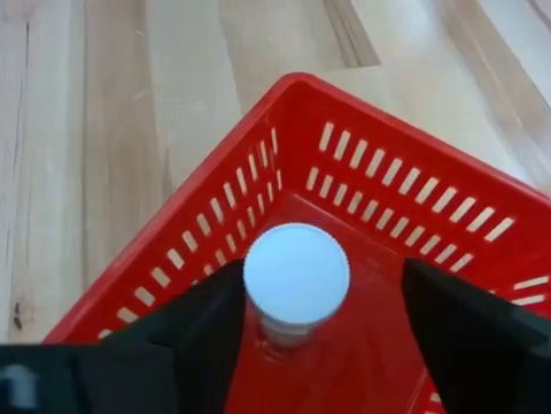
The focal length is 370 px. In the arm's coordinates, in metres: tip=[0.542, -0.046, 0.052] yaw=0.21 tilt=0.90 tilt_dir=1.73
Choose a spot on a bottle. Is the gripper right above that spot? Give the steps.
Bottle: pixel (295, 276)
Where the gripper would land: (329, 276)
Error right in the picture ~ -0.010 m
Error up in the picture ~ -0.003 m
Picture right, in the arm's axes = (cos(yaw), sin(yaw)) = (cos(0.21), sin(0.21)) = (0.978, 0.208)
Picture up, in the arm's axes = (-sin(yaw), cos(yaw)) = (-0.208, 0.978)
Move = error right * picture right + error up * picture up = -0.010 * (0.978, 0.208) + (-0.003) * (-0.208, 0.978) = (-0.009, -0.005) m
Target = tip + move = (0.542, -0.046) + (-0.009, -0.005) = (0.533, -0.051) m
Length of the move = sqrt((-0.009)**2 + (-0.005)**2) = 0.010 m
Lined up (within 0.02 m)? 0.010 < 0.02, so yes
